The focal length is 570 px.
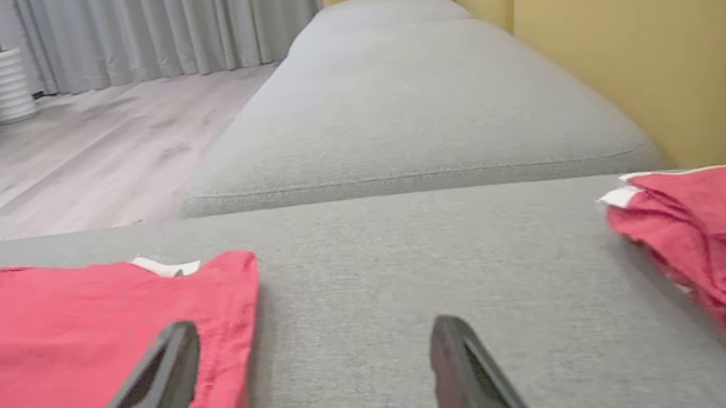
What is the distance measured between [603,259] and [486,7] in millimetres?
1586

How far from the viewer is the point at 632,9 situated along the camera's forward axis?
2.604 ft

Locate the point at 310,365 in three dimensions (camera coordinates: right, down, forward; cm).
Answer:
(-2.4, 7.4, 25.5)

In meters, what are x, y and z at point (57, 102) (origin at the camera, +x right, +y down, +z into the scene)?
(-1.887, -0.631, 3.501)

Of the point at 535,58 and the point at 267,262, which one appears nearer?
the point at 267,262

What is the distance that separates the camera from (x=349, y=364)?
0.837 ft

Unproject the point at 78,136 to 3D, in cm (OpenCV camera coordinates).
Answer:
(-128.8, -31.0, 255.6)

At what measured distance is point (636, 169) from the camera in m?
0.631

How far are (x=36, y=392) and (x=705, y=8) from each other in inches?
26.36

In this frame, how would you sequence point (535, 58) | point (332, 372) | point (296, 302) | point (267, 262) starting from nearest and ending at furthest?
1. point (332, 372)
2. point (296, 302)
3. point (267, 262)
4. point (535, 58)

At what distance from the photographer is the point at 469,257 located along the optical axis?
33.7cm

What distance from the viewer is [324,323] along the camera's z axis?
284 mm

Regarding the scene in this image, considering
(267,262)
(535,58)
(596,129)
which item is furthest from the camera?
(535,58)

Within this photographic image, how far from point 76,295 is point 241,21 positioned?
364.1 centimetres

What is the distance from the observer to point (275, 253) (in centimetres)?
36.8

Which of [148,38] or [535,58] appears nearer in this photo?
[535,58]

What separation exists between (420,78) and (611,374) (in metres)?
0.693

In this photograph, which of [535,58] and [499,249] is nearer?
[499,249]

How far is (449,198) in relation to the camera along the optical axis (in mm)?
455

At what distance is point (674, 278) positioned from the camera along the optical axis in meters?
0.280

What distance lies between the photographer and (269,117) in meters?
0.825

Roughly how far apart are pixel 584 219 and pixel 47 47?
4.137 m

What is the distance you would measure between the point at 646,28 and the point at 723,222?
576 millimetres
